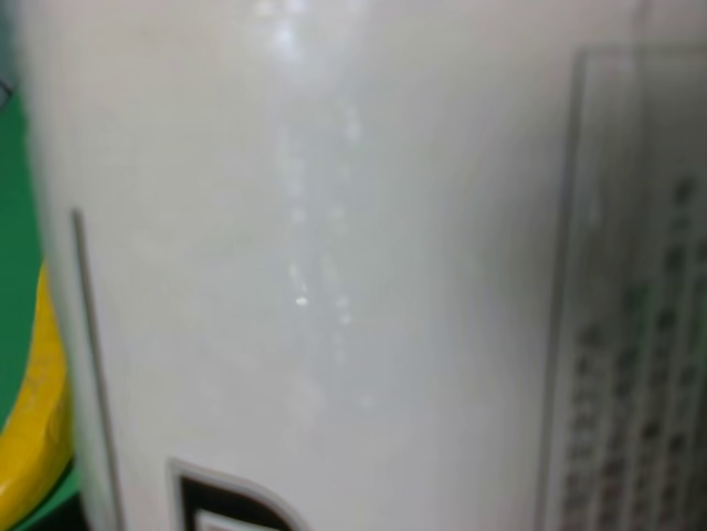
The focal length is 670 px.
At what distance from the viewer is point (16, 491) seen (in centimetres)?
34.4

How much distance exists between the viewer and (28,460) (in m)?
0.354

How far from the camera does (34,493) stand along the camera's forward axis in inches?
13.86

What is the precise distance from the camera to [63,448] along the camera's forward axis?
0.366 meters

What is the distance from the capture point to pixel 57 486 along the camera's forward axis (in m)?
0.366
